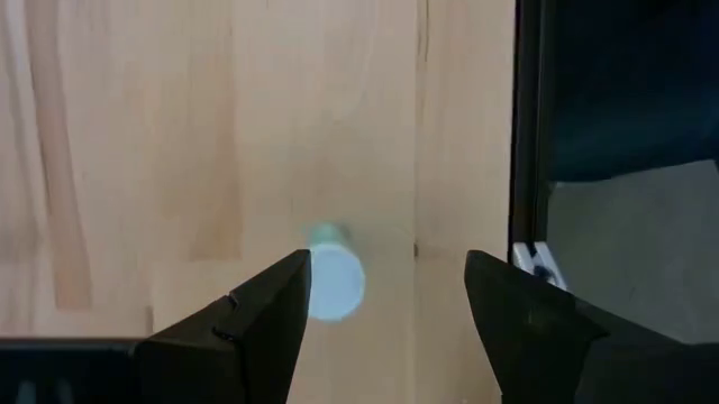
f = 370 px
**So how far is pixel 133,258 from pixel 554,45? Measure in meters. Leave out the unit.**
0.249

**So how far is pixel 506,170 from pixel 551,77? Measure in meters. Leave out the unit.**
0.054

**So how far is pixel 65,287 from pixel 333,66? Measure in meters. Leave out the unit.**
0.175

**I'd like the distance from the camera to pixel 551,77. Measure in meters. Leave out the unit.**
0.195

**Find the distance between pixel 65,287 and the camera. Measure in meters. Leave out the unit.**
0.180

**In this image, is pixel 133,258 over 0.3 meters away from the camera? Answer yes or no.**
no

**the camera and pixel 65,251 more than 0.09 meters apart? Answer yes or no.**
yes

